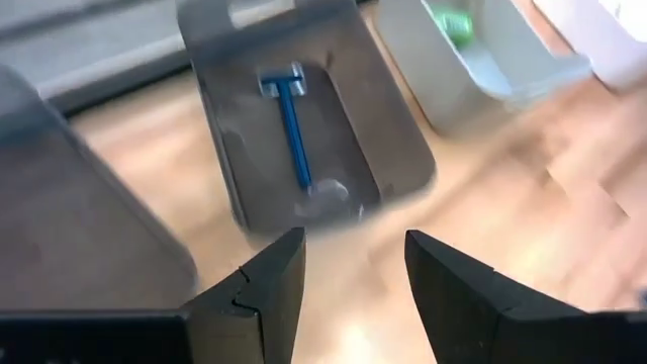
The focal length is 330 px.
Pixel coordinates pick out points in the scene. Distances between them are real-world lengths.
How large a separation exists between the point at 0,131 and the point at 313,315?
0.28 metres

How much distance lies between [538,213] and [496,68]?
0.17 metres

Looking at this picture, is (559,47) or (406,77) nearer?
(406,77)

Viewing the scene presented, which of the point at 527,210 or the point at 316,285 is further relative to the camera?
the point at 527,210

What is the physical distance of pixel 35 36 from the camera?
0.29m

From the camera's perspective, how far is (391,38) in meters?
0.35

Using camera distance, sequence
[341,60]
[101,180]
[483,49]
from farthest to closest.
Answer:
[483,49] > [341,60] > [101,180]

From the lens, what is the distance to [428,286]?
0.288ft

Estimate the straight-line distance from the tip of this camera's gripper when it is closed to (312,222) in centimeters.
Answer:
17.3

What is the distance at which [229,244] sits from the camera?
0.26 metres

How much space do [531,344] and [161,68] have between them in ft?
1.10

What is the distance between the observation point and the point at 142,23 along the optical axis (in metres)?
0.32

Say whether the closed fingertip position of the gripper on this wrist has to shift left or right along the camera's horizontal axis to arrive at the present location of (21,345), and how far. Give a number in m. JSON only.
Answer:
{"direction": "left", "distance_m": 0.044}

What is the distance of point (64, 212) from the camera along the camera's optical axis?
0.25 metres

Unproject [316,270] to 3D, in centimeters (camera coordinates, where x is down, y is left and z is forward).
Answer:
(7.0, 0.8, 27.1)

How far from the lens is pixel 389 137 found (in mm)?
297

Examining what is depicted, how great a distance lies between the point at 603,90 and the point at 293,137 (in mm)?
406

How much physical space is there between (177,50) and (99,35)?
0.07 meters

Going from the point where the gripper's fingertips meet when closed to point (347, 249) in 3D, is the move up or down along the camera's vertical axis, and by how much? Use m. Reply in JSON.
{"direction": "down", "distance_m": 0.036}

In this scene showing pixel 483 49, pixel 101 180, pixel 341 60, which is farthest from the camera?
pixel 483 49

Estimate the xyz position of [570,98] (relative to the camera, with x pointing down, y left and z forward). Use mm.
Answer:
(-106, -300, 397)

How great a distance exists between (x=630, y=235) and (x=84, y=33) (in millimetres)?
587

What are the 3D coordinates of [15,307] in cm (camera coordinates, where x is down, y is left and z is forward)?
(8.2, 20.8, 21.8)

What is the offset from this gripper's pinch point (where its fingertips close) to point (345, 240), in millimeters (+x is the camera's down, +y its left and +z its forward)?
(29, -6, 177)

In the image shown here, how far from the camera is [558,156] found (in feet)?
1.22

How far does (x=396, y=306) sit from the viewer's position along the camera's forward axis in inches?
10.76
